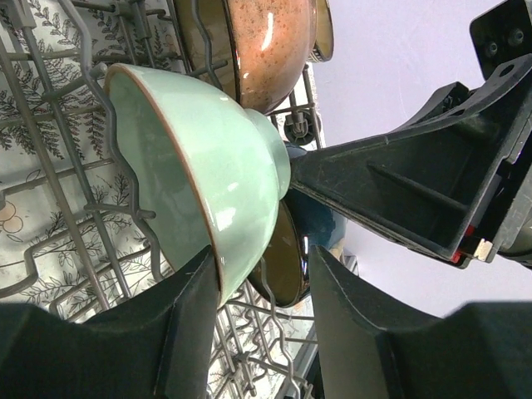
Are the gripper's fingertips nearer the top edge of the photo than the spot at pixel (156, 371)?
yes

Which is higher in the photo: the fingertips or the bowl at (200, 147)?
the bowl at (200, 147)

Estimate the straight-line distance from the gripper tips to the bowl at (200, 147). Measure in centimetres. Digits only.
5.1

